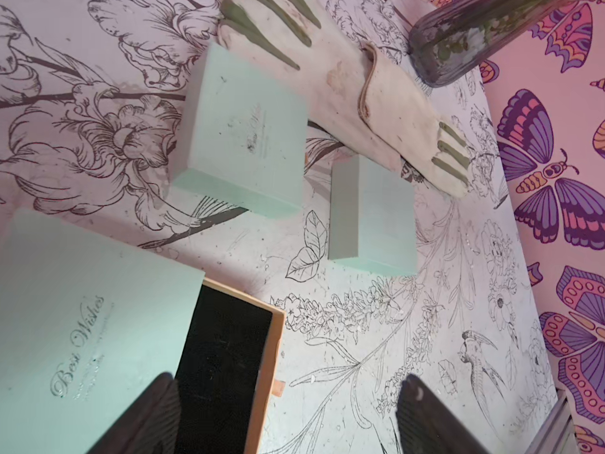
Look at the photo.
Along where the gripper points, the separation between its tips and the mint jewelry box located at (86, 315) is 5 centimeters.
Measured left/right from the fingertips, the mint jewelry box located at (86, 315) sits 9 centimeters to the left.
